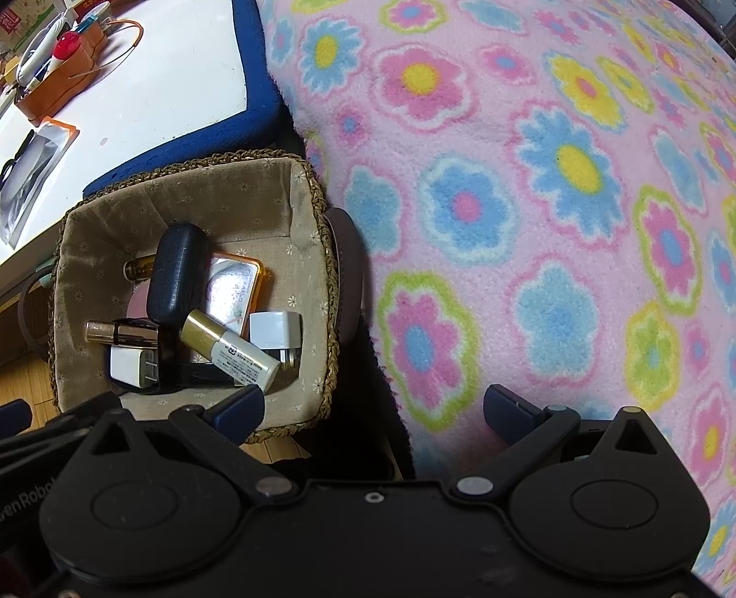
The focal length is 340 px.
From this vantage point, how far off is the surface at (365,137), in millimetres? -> 183
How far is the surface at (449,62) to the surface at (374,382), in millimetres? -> 204
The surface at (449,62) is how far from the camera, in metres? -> 0.164
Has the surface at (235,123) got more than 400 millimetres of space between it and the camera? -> No
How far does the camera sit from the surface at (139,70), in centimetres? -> 26.8
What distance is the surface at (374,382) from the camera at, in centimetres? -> 21.3
